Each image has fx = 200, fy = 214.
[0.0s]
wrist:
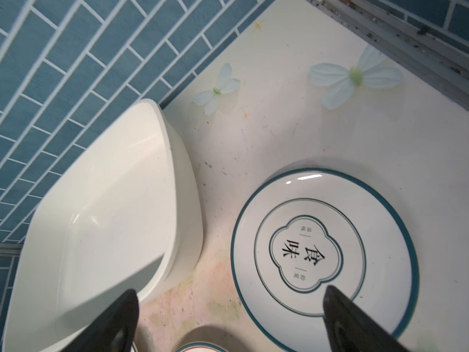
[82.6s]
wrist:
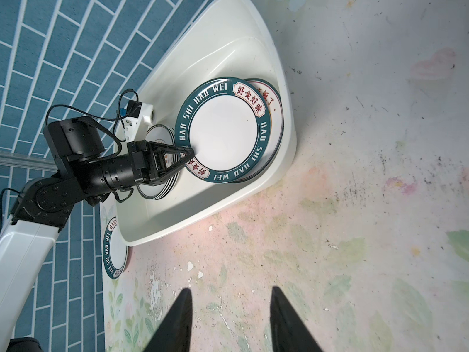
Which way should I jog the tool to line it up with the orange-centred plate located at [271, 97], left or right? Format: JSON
{"result": "right"}
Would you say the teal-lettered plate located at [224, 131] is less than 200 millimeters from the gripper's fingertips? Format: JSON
{"result": false}
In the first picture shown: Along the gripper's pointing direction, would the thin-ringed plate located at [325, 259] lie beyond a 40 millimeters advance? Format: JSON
{"result": true}
